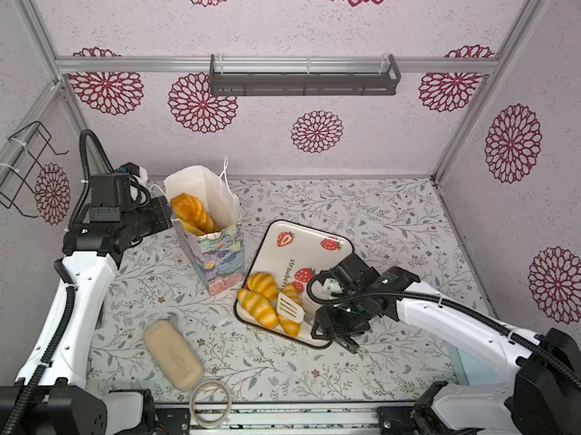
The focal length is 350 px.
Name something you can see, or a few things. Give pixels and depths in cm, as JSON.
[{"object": "clear tape roll", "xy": [223, 419], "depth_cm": 75.7}, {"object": "beige oval bread loaf", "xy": [168, 349], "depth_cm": 83.3}, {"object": "croissant", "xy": [258, 307], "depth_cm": 88.1}]
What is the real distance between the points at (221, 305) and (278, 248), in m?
0.239
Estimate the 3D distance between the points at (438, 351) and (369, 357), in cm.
17.4
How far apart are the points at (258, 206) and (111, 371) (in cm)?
62.4
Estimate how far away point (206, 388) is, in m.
0.808
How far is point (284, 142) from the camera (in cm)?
117.9
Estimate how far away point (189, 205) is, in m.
0.927
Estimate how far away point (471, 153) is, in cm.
112.1
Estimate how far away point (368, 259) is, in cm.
103.7
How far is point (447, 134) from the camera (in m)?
1.159
